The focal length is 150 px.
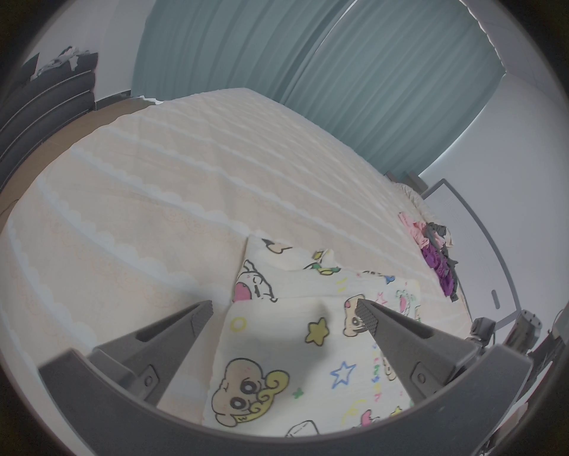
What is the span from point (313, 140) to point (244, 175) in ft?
1.58

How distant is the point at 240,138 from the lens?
11.90 inches

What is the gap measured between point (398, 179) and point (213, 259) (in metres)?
2.16

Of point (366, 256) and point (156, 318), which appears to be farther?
point (366, 256)

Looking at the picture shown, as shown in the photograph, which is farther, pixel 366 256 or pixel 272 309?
pixel 366 256

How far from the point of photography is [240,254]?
5.98 inches

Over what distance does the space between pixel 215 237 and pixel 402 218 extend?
0.75 metres

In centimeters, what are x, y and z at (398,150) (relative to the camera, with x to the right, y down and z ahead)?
(123.6, -83.9, 131.3)

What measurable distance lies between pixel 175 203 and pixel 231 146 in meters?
0.18

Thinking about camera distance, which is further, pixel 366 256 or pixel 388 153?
pixel 388 153

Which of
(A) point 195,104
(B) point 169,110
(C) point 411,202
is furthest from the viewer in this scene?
(C) point 411,202

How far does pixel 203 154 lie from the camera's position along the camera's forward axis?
0.705 ft

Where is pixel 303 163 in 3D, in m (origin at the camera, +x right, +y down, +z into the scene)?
(0.049, -0.166, 0.374)

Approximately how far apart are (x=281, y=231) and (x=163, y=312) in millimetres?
153

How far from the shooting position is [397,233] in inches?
17.61

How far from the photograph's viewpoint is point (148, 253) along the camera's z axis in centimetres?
10.6

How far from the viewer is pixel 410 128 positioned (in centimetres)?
109.0

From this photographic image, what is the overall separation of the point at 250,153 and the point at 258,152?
23 mm

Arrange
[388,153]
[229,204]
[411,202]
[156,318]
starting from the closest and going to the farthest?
[156,318]
[229,204]
[411,202]
[388,153]

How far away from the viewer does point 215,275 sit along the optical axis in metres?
0.13

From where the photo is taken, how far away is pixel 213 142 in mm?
246

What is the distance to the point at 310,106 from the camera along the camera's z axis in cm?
110.3

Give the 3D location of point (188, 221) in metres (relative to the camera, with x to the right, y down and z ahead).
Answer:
(-0.099, -0.007, 0.144)
